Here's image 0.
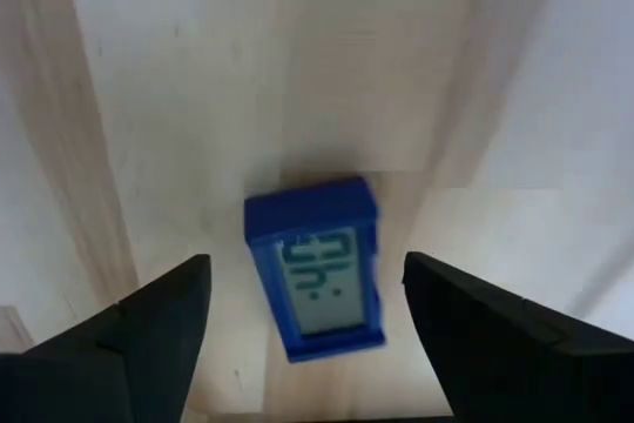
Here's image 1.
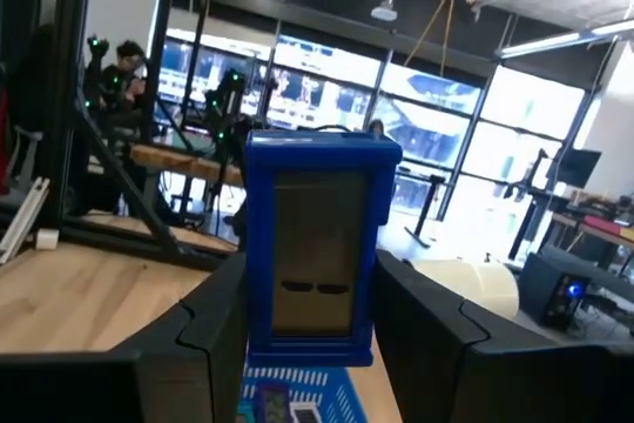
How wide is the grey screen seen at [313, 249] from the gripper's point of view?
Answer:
23 millimeters
